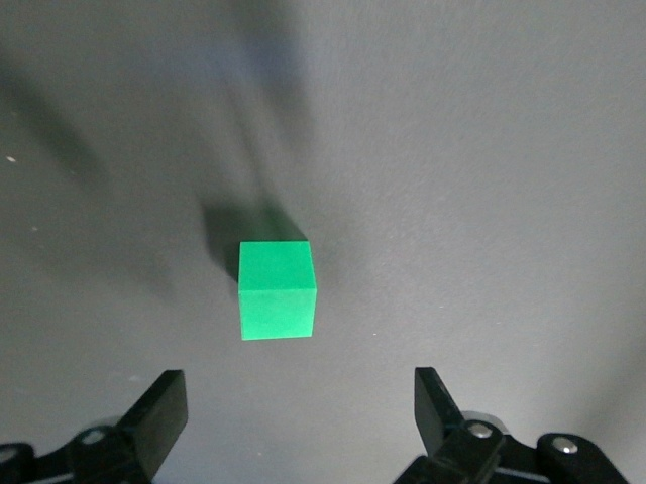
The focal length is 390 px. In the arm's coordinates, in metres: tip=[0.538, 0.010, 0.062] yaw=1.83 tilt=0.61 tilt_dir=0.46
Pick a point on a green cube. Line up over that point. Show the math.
Green cube: pixel (278, 289)
Going straight down, the gripper lands at: (294, 328)
Gap right in the picture: about -0.005 m
Gap up in the picture: about 0.027 m
Picture right, in the arm's axes = (cos(yaw), sin(yaw)) = (cos(1.83), sin(1.83)) = (-0.256, 0.967)
Picture up, in the arm's axes = (-sin(yaw), cos(yaw)) = (-0.967, -0.256)
Move = gap right * picture right + gap up * picture up = -0.005 * (-0.256, 0.967) + 0.027 * (-0.967, -0.256) = (-0.025, -0.012) m
Target = tip + move = (0.538, 0.010) + (-0.025, -0.012) = (0.513, -0.002) m
Distance to move = sqrt((-0.025)^2 + (-0.012)^2) = 0.028 m
Already lined up (within 0.02 m)? 0.028 >= 0.02, so no
